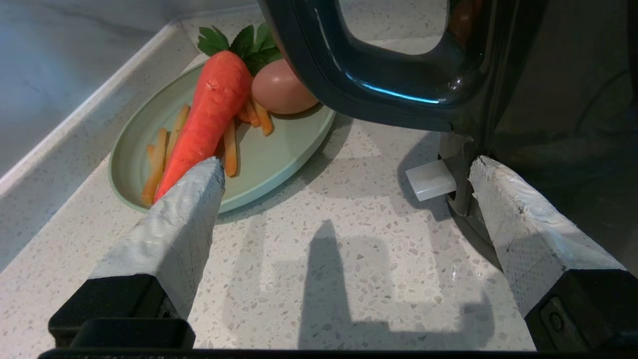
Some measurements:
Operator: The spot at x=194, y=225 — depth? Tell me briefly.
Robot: Depth: 9.9 cm.
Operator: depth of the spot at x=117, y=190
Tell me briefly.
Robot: Roughly 24.3 cm.
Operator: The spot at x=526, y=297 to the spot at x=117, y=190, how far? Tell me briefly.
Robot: About 26.4 cm.
